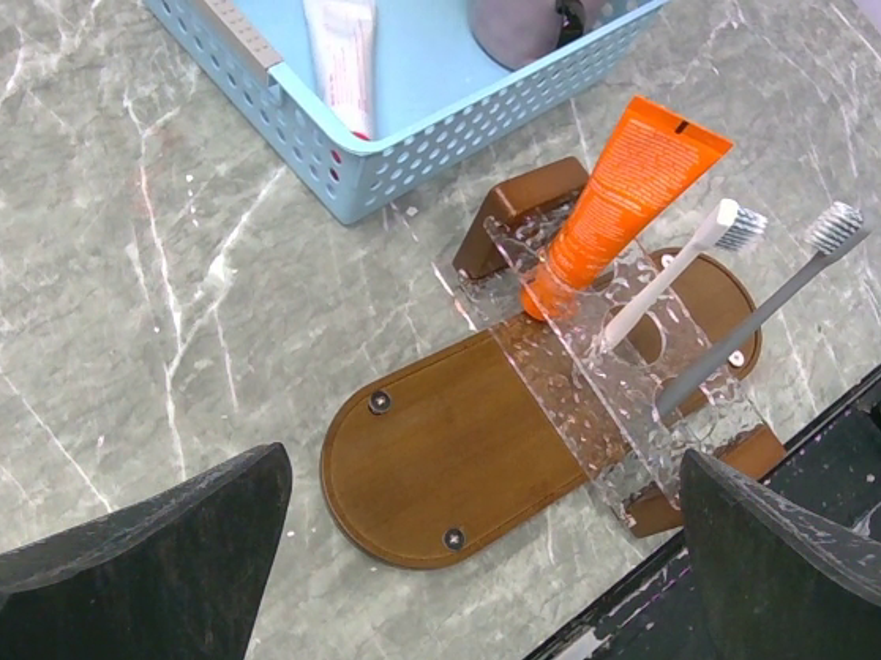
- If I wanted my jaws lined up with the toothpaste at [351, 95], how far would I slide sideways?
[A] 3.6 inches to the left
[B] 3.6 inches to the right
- A
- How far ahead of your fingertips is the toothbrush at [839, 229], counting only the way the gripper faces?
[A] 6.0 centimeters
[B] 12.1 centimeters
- B
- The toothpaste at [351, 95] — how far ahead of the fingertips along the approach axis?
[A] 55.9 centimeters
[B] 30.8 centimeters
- B
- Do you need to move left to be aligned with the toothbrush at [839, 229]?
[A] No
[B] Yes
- A
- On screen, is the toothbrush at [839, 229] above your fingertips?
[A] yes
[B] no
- A
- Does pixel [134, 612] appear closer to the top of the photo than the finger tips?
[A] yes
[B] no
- B
